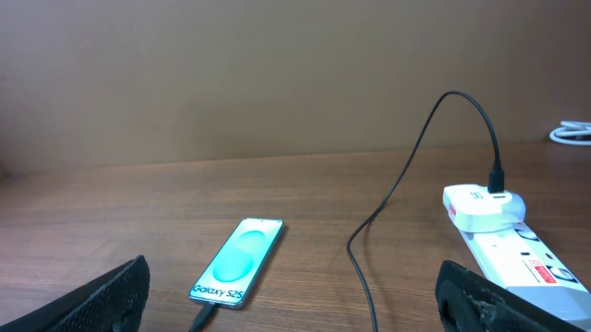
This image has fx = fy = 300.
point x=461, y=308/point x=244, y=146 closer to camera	Point x=461, y=308.
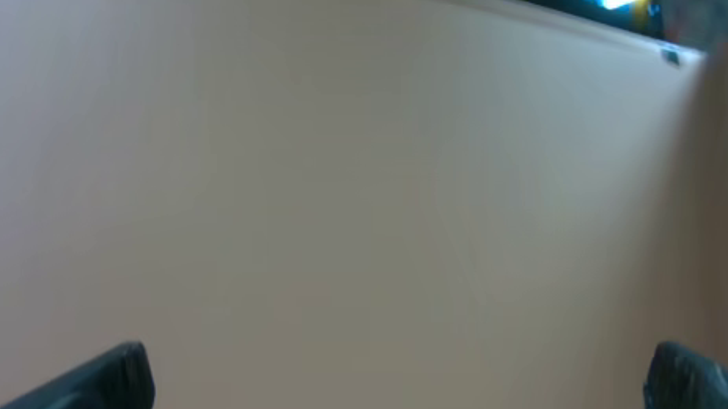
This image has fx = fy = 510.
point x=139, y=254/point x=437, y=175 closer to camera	Point x=139, y=254.
